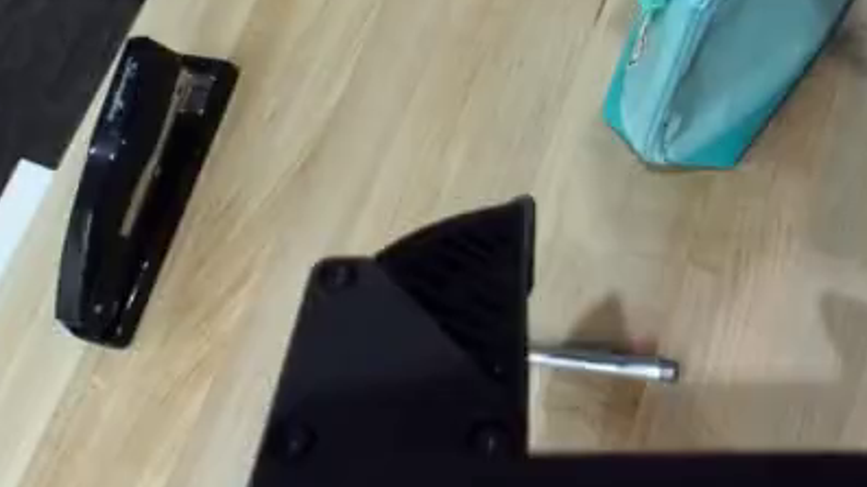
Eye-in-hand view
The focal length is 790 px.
**How long is the black stapler at 171,90 please? In millimeters, please.**
171mm.

**Ignore everything else; how wide is the black stapler at 171,90? In millimeters, please.**
59mm.

**The black stapler at 171,90 to the bag at 728,36, how far? In millimeters, please.**
321mm.

